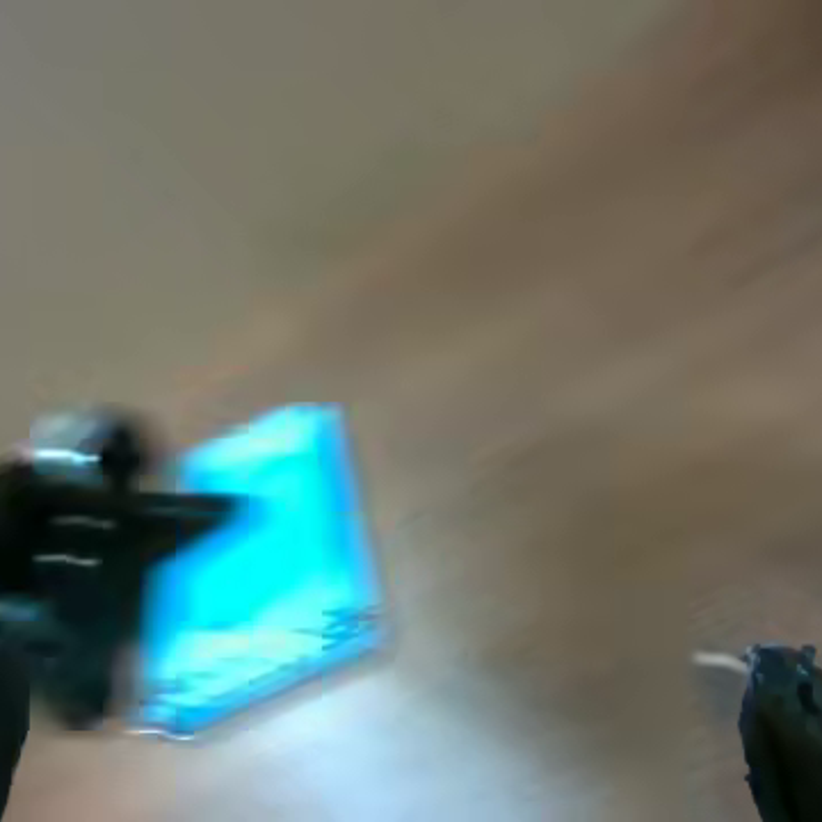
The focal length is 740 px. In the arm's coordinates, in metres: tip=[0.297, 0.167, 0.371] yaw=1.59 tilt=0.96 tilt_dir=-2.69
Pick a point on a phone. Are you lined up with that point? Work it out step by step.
Phone: pixel (263, 569)
Going straight down, the gripper lands at: (750, 720)
Offset right in the picture ≈ -0.118 m
Offset up in the picture ≈ 0.046 m
Picture right, in the arm's axes = (cos(yaw), sin(yaw)) = (cos(1.59), sin(1.59)) = (-0.019, 1.000)
Picture up, in the arm's axes = (-sin(yaw), cos(yaw)) = (-1.000, -0.019)
Move = offset right * picture right + offset up * picture up = -0.118 * (-0.019, 1.000) + 0.046 * (-1.000, -0.019) = (-0.044, -0.119) m
Goal = tip + move = (0.297, 0.167) + (-0.044, -0.119) = (0.253, 0.048) m
Distance to move = sqrt((-0.044)^2 + (-0.119)^2) = 0.127 m
Lined up (within 0.02 m)? 0.127 >= 0.02, so no
